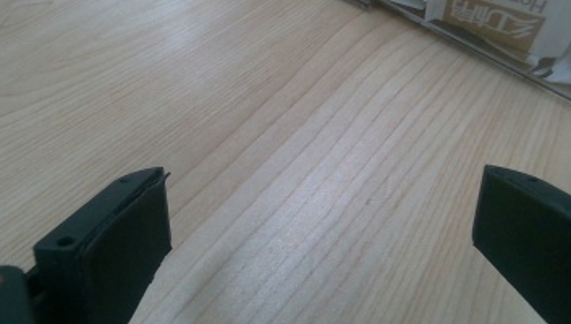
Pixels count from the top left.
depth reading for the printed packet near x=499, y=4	6.2 inches
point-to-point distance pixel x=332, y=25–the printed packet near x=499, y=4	3.2 inches
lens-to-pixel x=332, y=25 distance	7.8 inches
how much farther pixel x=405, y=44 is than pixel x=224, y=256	2.4 inches
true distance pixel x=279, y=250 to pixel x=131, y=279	2.5 inches
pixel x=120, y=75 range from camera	6.9 inches
